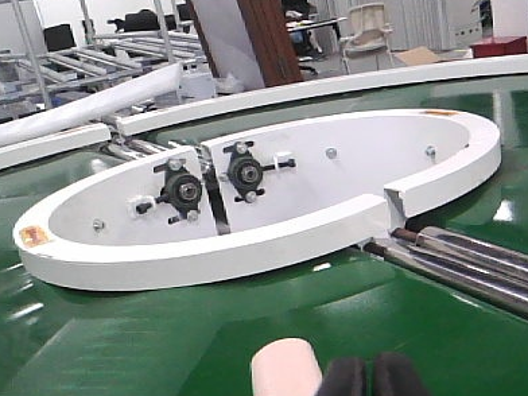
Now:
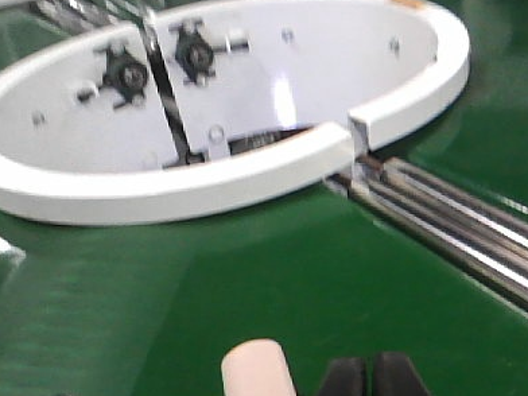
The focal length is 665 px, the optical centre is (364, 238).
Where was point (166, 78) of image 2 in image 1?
[218, 195]
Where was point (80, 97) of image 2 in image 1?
[138, 209]
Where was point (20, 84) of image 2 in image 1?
[85, 191]
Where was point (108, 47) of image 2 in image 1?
[167, 163]
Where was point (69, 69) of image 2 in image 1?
[130, 182]
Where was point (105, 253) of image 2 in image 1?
[148, 311]
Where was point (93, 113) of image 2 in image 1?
[150, 224]
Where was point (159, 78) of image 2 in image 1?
[212, 196]
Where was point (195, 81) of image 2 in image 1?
[246, 199]
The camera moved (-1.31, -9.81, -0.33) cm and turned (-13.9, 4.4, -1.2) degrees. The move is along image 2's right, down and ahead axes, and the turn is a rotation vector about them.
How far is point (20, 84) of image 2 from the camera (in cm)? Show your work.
In image 1: (85, 191)
Lens distortion: small
Corrected for the turn = (85, 191) rotated by (13.9, -4.4, 1.2) degrees = (9, 10)
Parallax in y = 10 - 84 = -74 px
Pixels from centre = 10 - 238 = -228 px
Depth = (focal length × move down - pixels from centre × move ahead) / parallax = (665 × (-9.81) - (-228) × (-0.33)) / (-74) = (-6523.65 - 75.24) / (-74) = -6598.89 / (-74) = 89.2 cm
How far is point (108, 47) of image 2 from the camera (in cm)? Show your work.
In image 1: (167, 163)
Lens distortion: small
Corrected for the turn = (167, 163) rotated by (13.9, -4.4, 1.2) degrees = (99, -18)
Parallax in y = -18 - 47 = -65 px
Pixels from centre = -18 - 238 = -256 px
Depth = (focal length × move down - pixels from centre × move ahead) / parallax = (665 × (-9.81) - (-256) × (-0.33)) / (-65) = (-6523.65 - 84.48) / (-65) = -6608.13 / (-65) = 101.7 cm
